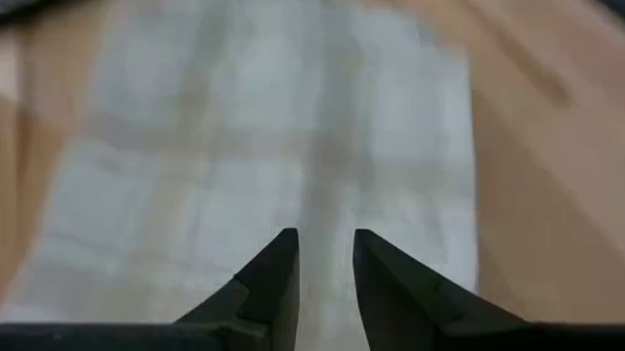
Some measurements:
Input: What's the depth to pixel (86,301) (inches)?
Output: ~8.7 in.
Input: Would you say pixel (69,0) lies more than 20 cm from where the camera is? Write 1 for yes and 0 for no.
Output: 1
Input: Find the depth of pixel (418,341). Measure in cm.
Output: ~6.4 cm.
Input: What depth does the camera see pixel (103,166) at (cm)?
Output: ~27.0 cm.
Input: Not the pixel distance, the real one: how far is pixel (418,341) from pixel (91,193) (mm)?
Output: ~264 mm.
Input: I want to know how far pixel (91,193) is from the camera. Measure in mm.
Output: ~261 mm.
